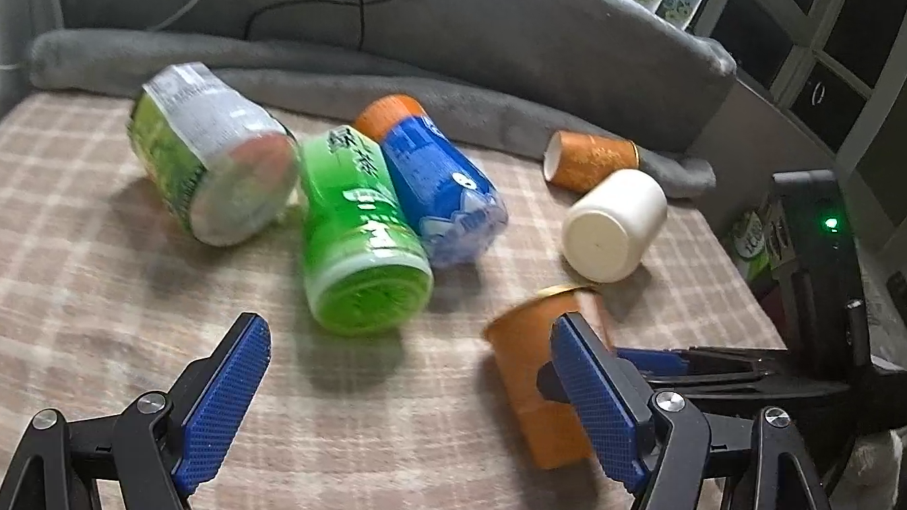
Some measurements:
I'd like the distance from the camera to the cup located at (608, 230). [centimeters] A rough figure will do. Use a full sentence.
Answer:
The camera sees the cup located at (608, 230) at a depth of 28 cm.
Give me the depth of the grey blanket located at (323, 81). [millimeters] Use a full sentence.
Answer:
Looking through the camera, the grey blanket located at (323, 81) is about 349 mm away.
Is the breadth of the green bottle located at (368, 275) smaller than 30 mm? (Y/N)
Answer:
N
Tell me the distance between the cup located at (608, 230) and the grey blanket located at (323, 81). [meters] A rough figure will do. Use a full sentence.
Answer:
As the crow flies, the cup located at (608, 230) to the grey blanket located at (323, 81) is 0.26 m.
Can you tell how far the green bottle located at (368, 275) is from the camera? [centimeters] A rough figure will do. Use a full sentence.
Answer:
Along the camera's viewing axis, the green bottle located at (368, 275) is 19 cm out.
